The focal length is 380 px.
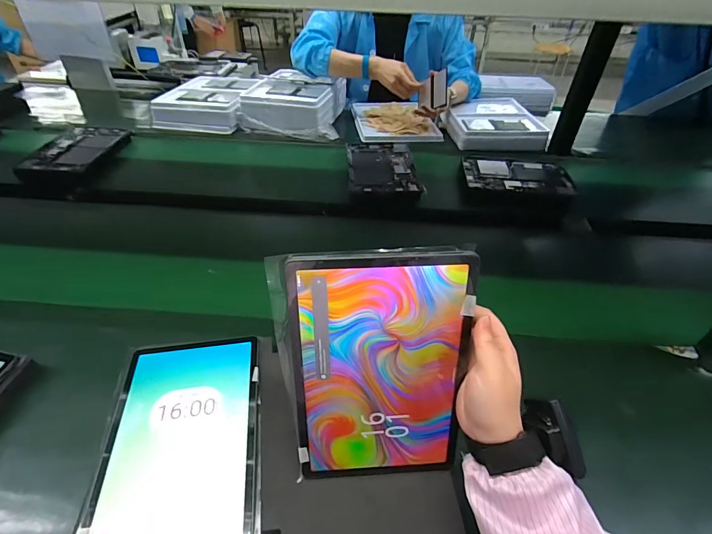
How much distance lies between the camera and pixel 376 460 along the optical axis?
1.339 feet

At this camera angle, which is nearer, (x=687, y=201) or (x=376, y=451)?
(x=376, y=451)

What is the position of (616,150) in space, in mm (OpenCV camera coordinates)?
(876, -392, 1278)

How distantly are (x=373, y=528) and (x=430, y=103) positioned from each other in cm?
100.7

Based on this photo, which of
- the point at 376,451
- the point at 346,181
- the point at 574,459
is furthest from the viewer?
the point at 346,181

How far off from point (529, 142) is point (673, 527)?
35.23 inches

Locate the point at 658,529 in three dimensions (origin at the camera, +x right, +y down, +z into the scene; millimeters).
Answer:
(324, 282, 408)

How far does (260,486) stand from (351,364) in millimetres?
179

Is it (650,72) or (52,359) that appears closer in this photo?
(52,359)

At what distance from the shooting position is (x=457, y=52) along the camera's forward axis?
128.3 cm

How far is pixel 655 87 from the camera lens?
128.7 centimetres

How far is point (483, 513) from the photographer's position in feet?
1.051

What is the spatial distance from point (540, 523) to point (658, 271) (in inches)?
33.53

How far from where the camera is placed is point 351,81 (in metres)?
1.324

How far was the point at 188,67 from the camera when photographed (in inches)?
59.66

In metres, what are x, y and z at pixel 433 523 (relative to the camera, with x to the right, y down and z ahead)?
(0.083, 0.273, 0.403)

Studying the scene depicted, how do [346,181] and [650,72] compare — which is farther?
[650,72]

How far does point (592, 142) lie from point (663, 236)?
72.7cm

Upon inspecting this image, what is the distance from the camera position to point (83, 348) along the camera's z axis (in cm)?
55.0

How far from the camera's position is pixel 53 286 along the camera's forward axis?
2.137 feet

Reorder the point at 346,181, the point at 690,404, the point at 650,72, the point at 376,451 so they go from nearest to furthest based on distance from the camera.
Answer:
the point at 376,451 < the point at 690,404 < the point at 346,181 < the point at 650,72

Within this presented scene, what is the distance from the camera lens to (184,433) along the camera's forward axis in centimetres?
43.6

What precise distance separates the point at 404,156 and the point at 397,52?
0.513 metres
